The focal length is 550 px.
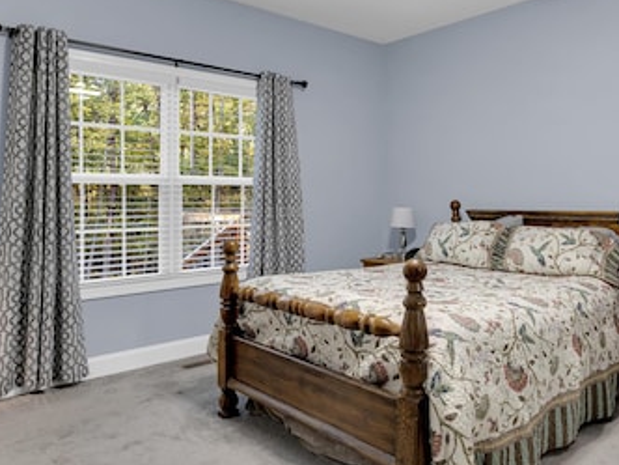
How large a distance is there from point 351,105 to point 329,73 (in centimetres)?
37

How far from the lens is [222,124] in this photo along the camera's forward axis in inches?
177

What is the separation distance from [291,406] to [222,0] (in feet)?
10.4

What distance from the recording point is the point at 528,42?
4064 millimetres

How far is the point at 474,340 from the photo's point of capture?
6.92ft

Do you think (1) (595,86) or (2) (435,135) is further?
(2) (435,135)

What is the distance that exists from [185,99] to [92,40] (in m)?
0.74

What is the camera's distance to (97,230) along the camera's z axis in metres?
4.00

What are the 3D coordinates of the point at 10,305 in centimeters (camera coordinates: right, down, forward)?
(-169, 40, 351)

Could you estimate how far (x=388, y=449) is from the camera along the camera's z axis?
2.15 metres

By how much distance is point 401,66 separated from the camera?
5.24 m

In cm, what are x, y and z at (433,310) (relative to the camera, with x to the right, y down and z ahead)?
(54, 33, 232)

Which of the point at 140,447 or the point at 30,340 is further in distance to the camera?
the point at 30,340

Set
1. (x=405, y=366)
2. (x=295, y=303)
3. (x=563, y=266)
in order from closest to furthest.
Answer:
1. (x=405, y=366)
2. (x=295, y=303)
3. (x=563, y=266)

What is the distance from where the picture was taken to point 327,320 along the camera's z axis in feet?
7.92

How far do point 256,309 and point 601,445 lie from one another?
6.04ft

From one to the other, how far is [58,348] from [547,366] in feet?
9.53

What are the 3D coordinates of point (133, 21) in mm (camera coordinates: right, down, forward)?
(-1203, -1483, 3985)

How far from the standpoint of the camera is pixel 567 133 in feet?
12.6

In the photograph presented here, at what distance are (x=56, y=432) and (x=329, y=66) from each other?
3.49m

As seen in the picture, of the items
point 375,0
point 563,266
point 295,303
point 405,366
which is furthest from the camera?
point 375,0

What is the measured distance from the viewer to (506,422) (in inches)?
84.6

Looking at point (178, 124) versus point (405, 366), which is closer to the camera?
point (405, 366)
